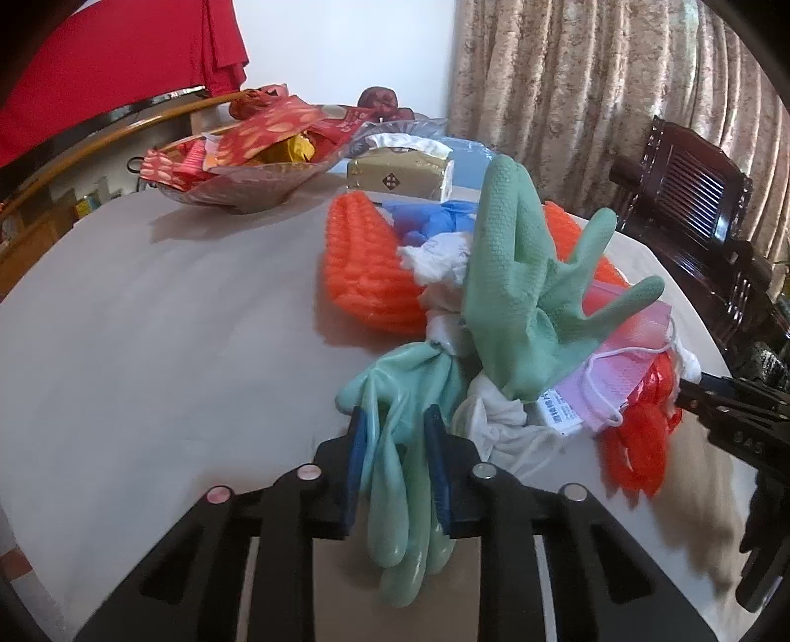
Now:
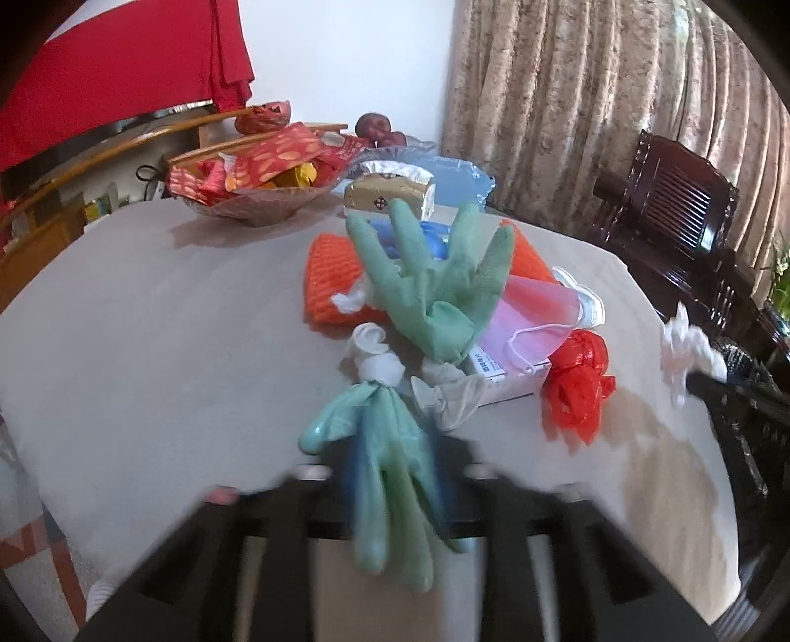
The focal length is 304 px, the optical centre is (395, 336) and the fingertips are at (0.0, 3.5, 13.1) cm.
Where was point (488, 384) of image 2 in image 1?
[560, 441]
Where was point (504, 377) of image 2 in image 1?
[580, 428]
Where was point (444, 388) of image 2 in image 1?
[502, 431]
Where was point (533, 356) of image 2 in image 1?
[614, 395]
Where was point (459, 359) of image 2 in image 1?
[532, 399]
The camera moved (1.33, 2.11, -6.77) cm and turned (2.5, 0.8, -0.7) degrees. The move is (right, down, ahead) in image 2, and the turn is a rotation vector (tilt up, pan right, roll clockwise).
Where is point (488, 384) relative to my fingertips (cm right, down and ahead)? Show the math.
Same point in image 1: (560, 441)
Lens distortion: too large to triangulate
Depth by eye ~ 17.8 cm
Right of the camera ~ 5.7 cm
Down from the camera ~ 2.9 cm
Offset = (right, down, depth) - fingertips = (5.7, 2.9, 17.8) - (0.0, 3.5, 13.1) = (5.7, -0.6, 4.7) cm
Between the fingers? no
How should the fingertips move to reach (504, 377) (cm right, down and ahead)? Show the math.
Same point in image 1: (580, 428)
Lens distortion: too large to triangulate
Depth by eye ~ 18.0 cm
Right of the camera ~ 6.8 cm
Down from the camera ~ 2.6 cm
Offset = (right, down, depth) - fingertips = (6.8, 2.6, 18.0) - (0.0, 3.5, 13.1) = (6.8, -0.9, 4.9) cm
Between the fingers? no
